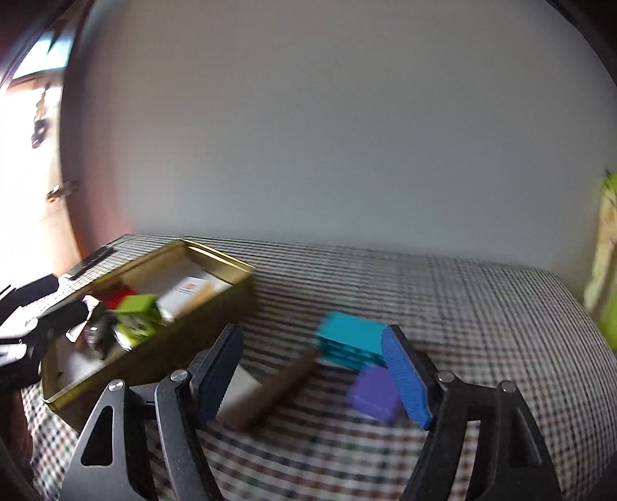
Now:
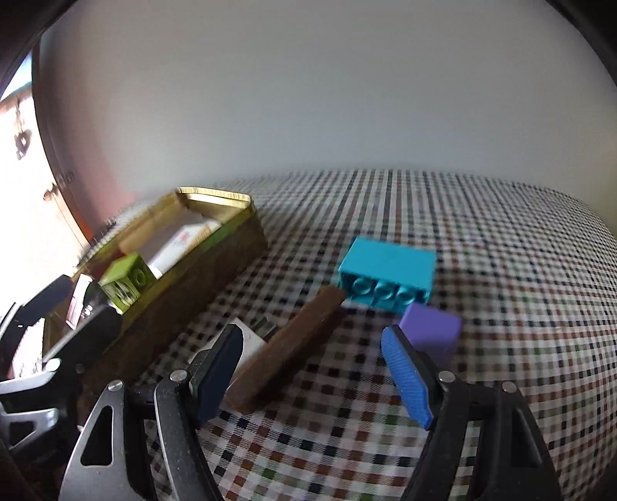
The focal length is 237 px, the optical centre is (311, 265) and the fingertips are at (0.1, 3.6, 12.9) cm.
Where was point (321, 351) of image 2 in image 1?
[299, 394]
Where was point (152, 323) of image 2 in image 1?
[159, 356]
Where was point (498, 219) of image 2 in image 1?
[459, 297]
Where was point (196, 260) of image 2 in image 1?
[201, 310]
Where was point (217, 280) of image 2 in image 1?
[216, 330]
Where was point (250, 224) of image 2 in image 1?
[248, 288]
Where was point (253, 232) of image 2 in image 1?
[248, 294]
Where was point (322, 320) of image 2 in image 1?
[302, 372]
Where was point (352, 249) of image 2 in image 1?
[329, 319]
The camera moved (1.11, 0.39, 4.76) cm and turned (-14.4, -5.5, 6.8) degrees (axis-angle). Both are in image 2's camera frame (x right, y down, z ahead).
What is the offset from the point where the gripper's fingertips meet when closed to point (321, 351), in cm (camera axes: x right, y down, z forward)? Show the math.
Same point in image 1: (299, 394)
Lens distortion: too large to triangulate
Estimated depth: about 13.7 cm
Right of the camera: about 0.6 cm
Down from the camera: about 5.3 cm
Offset = (right, down, depth) - fingertips = (0.6, 5.3, 13.7) - (0.1, 3.6, 12.9) = (0.5, 1.7, 0.8) cm
Is that point where the fingertips would close? maybe
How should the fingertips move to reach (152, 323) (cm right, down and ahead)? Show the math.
Same point in image 1: (159, 356)
Lens distortion: large, but it mostly cancels out here
Corrected for the turn = (159, 356) rotated by (14.4, 5.5, -6.8) degrees = (205, 304)
Shift in x = 205 - 152 = 53 px
Pixels from centre = 205 - 311 = -106 px
Depth = (focal length * move right - pixels from centre * move ahead) / shift = (237 * 1.11 - (-106) * 4.76) / 53 = (263.07 - (-504.56)) / 53 = 767.63 / 53 = 14.5 cm
Right of the camera: about -11.9 cm
Down from the camera: about 4.4 cm
Offset = (right, down, depth) - fingertips = (-11.9, 4.4, 14.5) - (0.1, 3.6, 12.9) = (-12.0, 0.8, 1.6) cm
Is that point where the fingertips would close? no
